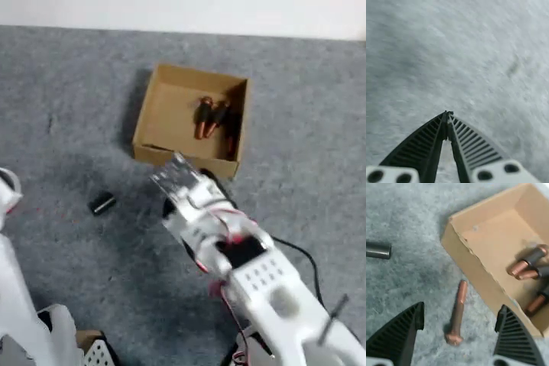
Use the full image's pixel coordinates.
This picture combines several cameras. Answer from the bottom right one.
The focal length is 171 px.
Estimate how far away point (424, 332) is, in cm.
19.3
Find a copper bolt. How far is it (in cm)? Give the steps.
Pixel: (457, 312)
Opposite edges: (453, 345), (458, 285)
Apparent size = √((458 - 453)² + (345 - 285)²) = 60 px
Actual size ≈ 7.3 cm
Distance from the camera = focal length · actual size / apparent size = 171 · 7.3 / 60 = 20.8 cm
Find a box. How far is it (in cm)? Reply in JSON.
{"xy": [493, 239], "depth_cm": 26.9}
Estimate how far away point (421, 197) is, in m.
0.267
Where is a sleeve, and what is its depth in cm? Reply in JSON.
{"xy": [375, 249], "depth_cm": 20.1}
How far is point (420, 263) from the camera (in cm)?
22.4
